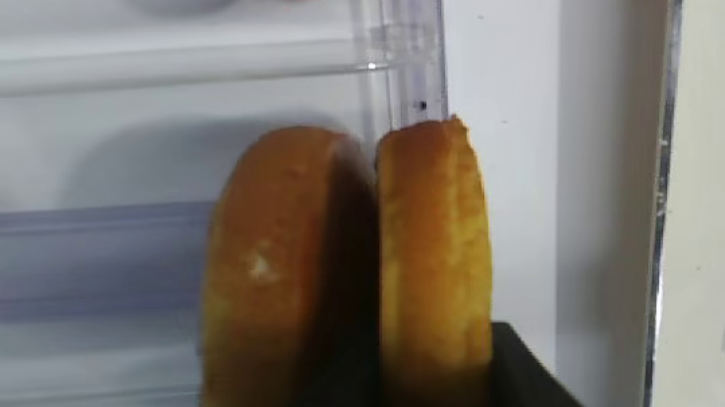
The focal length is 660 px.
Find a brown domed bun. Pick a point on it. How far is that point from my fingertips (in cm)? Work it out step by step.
Where the fingertips would meet: at (437, 369), depth ≈ 12.1 cm
Brown domed bun: at (437, 278), depth ≈ 9.8 cm
Ahead = object depth − fingertip depth = 9.8 − 12.1 = -2.3 cm
Right of the fingertips ≈ 0.0 cm
Down from the fingertips ≈ -1.9 cm
Straight-line distance = √(ahead² + right² + down²) = √((-2.3)² + 0.0² + (-1.9)²) = 3.0 cm
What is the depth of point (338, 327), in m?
0.12
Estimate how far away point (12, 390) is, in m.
0.22
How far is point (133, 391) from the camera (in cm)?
22.3
